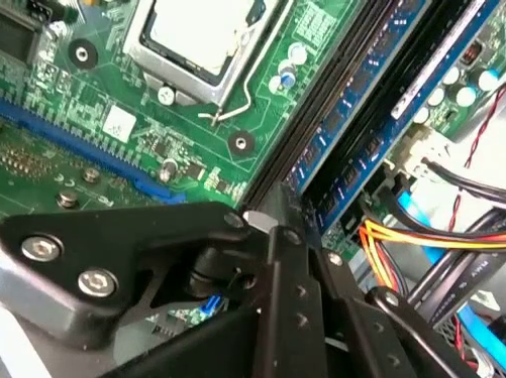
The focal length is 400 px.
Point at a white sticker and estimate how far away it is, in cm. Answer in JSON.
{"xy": [120, 121], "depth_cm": 17.7}
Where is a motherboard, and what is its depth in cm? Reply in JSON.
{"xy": [170, 96], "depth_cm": 16.8}
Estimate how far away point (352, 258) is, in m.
0.209
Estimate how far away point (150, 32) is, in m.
0.155
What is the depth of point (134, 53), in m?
0.158
